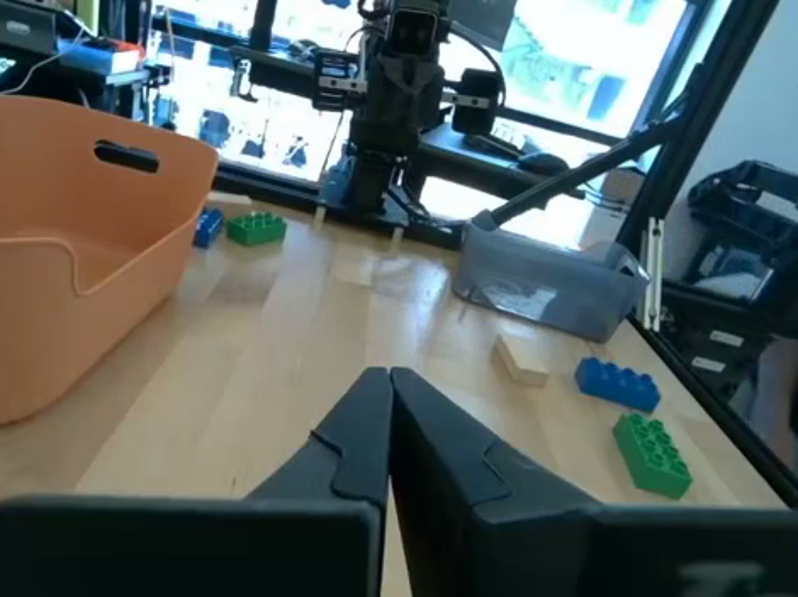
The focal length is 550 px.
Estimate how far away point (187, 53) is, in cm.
305.9
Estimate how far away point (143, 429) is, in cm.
31.7
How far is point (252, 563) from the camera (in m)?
0.04
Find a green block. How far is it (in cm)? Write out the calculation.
Pixel: (656, 463)
Edges: (626, 415), (674, 497)
Apparent span = √((674 − 626)² + (497 − 415)²) = 95 px
Actual span ≈ 6.5 cm
Depth = focal length × actual span ÷ apparent span = 550 × 6.5 ÷ 95 = 37.6 cm
